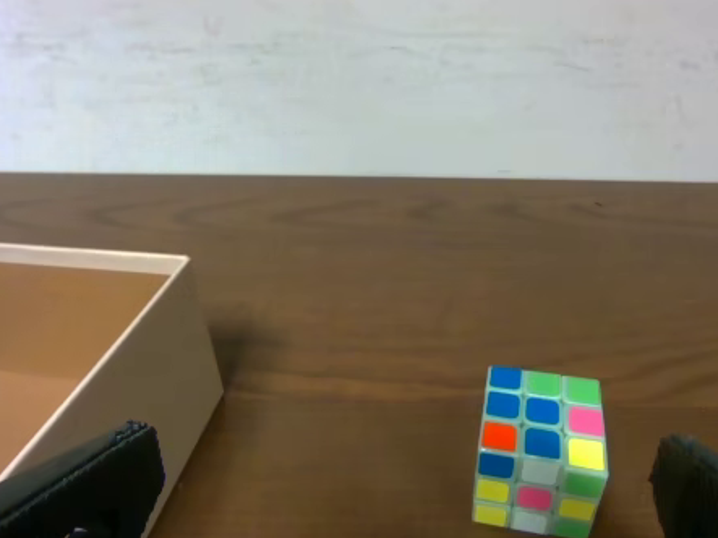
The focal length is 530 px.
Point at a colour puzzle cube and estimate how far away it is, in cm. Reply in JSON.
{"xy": [542, 472], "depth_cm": 22.8}
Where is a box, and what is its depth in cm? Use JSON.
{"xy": [52, 347], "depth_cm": 31.8}
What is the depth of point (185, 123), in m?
0.581
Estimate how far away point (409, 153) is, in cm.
59.3
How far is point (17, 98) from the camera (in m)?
0.570
